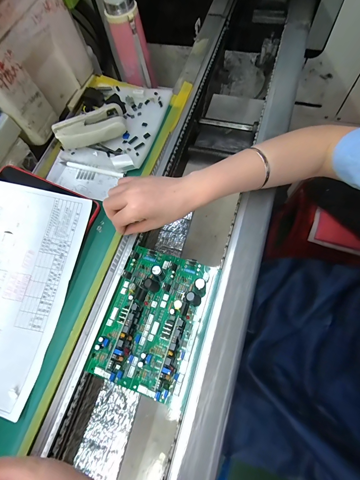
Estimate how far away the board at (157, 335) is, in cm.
32.5
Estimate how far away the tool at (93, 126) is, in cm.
42.2
